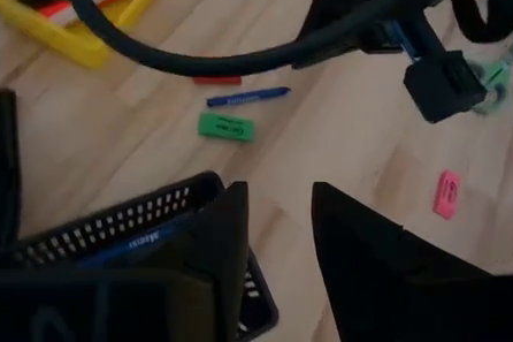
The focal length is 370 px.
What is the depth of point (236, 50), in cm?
37.7
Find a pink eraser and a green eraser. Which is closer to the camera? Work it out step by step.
Pink eraser: at (448, 192), depth ≈ 39.8 cm
Green eraser: at (217, 127), depth ≈ 33.7 cm
Compare the depths: 33.7 < 39.8
Closer: green eraser
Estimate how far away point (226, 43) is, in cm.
37.6
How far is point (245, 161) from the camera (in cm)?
33.8
